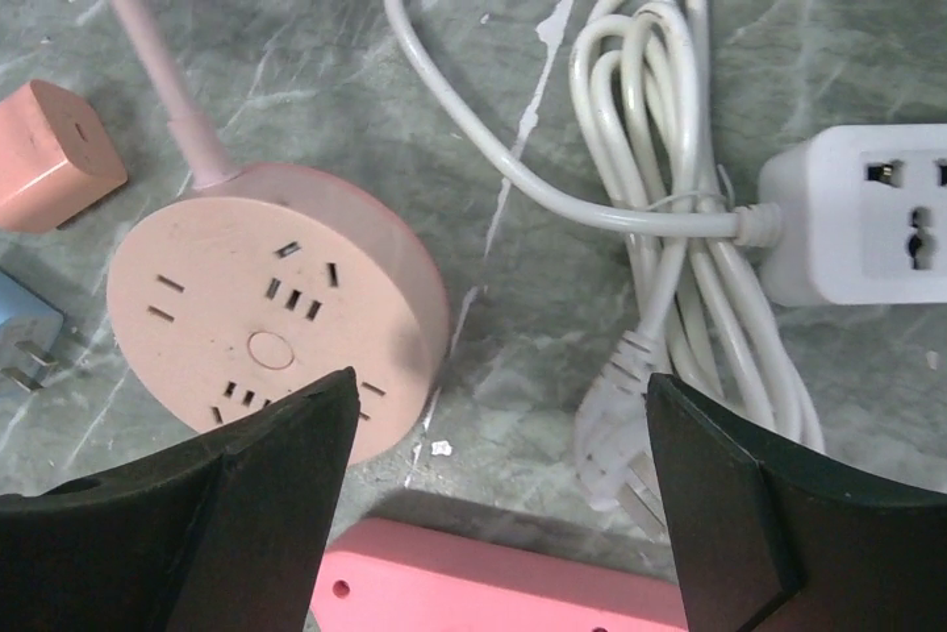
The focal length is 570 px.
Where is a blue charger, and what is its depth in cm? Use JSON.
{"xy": [8, 323], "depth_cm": 21.5}
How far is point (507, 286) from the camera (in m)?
0.215
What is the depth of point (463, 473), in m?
0.219
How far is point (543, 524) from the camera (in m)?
0.215
